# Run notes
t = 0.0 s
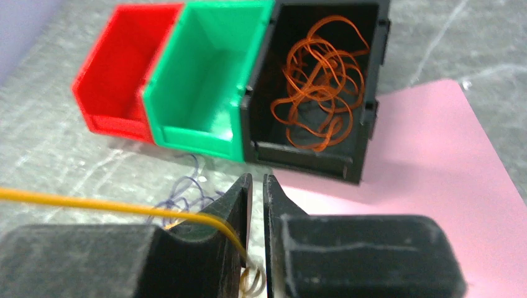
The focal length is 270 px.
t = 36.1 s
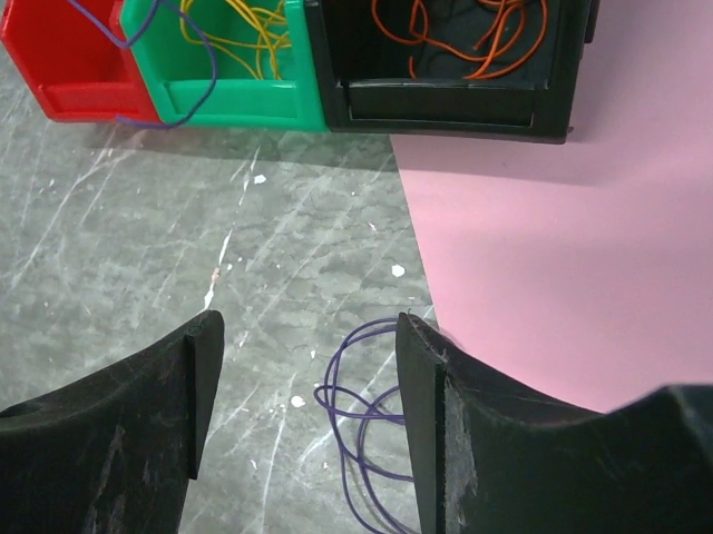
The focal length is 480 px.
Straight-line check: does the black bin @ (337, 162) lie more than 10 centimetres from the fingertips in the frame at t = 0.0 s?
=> Yes.
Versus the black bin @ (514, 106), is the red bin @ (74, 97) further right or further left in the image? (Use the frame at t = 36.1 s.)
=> left
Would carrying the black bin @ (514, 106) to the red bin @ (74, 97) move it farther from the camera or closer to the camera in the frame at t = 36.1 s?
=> farther
